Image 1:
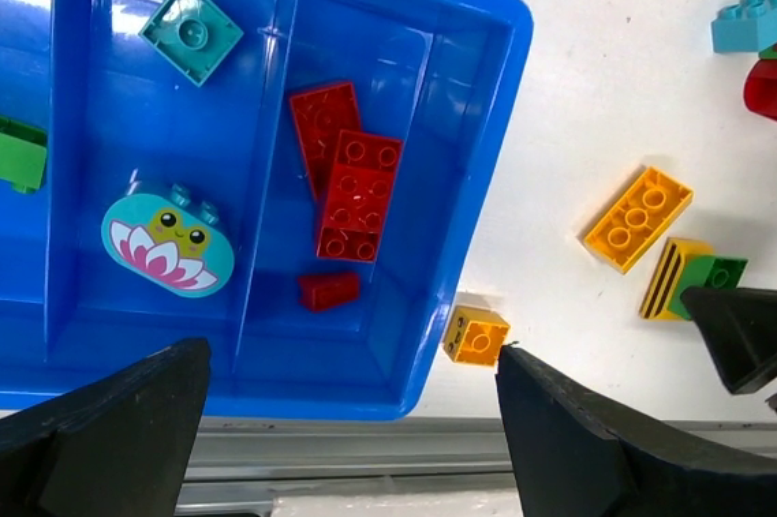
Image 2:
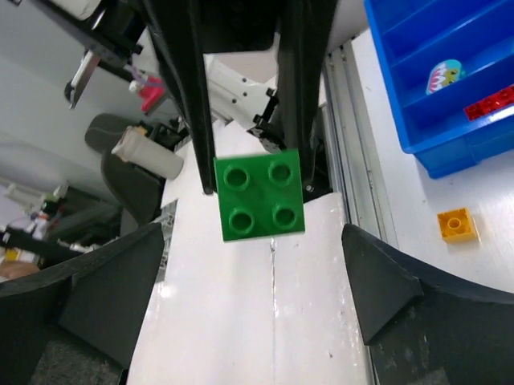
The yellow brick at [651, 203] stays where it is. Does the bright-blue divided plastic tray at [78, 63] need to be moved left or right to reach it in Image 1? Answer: Right
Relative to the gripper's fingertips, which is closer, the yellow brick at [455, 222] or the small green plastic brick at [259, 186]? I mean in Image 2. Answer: The small green plastic brick
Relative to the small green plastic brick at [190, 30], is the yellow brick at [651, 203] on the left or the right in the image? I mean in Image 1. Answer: Right
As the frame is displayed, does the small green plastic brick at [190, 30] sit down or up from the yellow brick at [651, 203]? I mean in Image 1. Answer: Up
